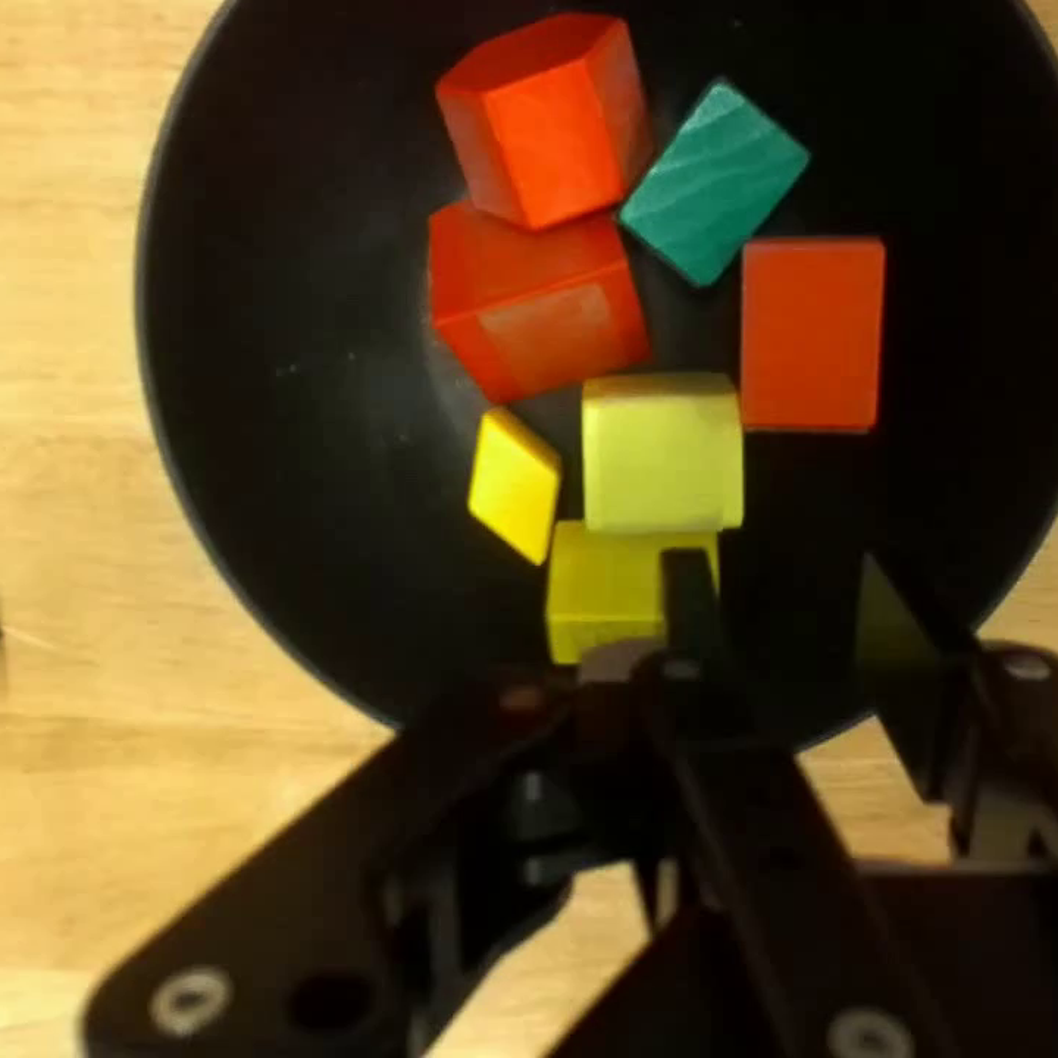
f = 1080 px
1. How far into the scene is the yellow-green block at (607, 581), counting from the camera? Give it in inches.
8.3 in
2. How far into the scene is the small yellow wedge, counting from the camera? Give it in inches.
9.2 in
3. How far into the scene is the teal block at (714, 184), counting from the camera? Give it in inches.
8.4 in
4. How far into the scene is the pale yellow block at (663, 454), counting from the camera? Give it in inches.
8.2 in
